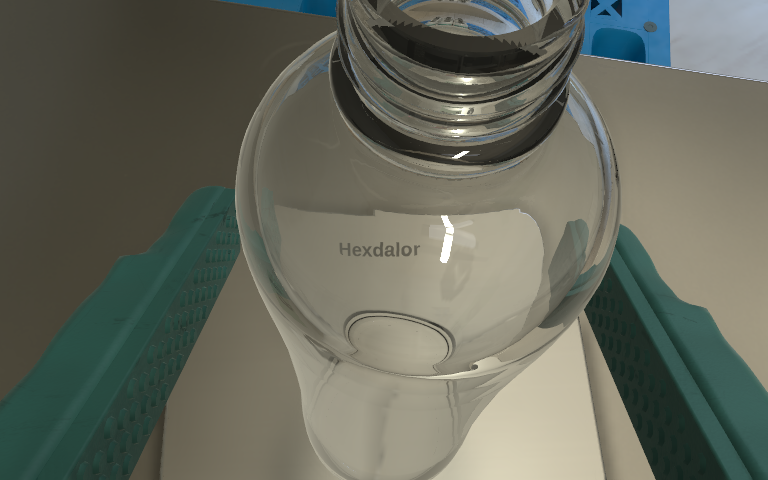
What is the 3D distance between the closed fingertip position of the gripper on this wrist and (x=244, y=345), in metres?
0.139

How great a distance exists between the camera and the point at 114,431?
0.094 metres

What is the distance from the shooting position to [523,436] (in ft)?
0.893

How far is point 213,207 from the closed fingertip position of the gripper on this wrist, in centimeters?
4.6

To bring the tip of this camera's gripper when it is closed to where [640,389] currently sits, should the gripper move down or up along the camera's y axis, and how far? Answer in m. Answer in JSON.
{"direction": "down", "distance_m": 0.027}

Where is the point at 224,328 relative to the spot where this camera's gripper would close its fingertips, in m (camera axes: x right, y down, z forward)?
(-0.071, 0.037, 0.118)

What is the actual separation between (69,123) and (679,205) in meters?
0.303

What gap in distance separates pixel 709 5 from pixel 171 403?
1531 millimetres

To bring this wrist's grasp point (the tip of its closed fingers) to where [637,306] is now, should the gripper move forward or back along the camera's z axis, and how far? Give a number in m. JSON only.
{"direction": "back", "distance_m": 0.039}

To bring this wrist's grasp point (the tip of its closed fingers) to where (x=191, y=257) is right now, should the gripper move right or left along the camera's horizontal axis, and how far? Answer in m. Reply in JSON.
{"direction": "left", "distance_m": 0.042}

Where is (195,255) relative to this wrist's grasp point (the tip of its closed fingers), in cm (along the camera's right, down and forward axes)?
(-4.2, 0.4, -3.5)

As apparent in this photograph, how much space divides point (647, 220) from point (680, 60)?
1221mm

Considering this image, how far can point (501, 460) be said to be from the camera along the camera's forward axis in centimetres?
26.8

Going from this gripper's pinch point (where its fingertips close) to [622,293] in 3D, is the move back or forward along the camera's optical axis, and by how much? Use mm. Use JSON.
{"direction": "back", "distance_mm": 33}

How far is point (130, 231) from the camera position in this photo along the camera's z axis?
1.060 feet

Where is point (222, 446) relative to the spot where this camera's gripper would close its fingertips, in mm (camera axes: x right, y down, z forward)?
(-68, 80, 98)

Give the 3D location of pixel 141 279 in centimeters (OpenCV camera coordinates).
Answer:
(-4.2, 0.7, 12.2)

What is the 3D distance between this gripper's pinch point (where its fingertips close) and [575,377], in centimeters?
14.7

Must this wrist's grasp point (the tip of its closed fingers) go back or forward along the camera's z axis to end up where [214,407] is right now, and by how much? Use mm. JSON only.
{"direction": "forward", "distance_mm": 105}

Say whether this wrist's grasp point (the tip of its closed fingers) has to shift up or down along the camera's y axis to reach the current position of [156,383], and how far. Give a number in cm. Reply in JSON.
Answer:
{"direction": "down", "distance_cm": 2.4}
